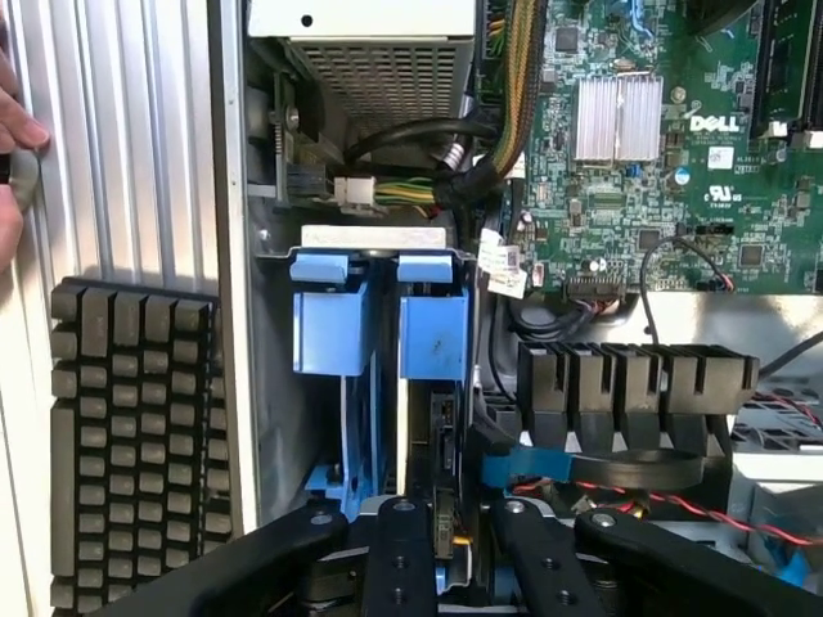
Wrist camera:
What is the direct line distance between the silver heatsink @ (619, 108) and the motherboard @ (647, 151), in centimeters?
2.7 centimeters
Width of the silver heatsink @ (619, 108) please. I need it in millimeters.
44 millimeters
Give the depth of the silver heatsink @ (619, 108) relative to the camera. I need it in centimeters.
26.7 centimeters
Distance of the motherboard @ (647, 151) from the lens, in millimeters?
267 millimeters
